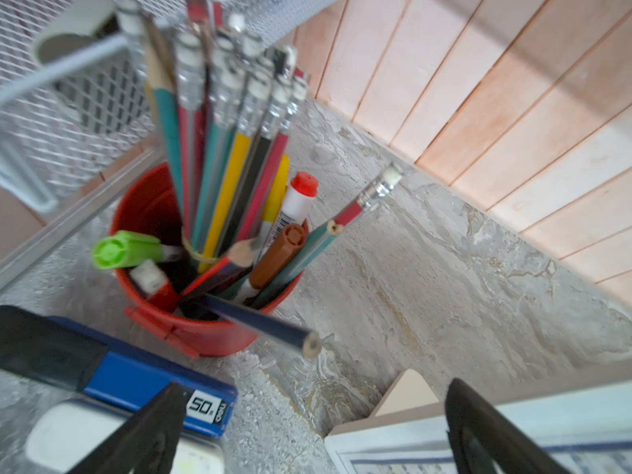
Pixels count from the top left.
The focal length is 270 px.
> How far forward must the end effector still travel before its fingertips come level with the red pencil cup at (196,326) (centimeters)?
2.5 cm
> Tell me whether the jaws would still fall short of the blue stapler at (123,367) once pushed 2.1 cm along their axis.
yes
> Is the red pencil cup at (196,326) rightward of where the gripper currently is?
no
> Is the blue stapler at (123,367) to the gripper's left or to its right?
left
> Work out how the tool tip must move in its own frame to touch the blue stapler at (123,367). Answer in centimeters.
left: 11.1 cm; down: 4.5 cm; forward: 4.6 cm
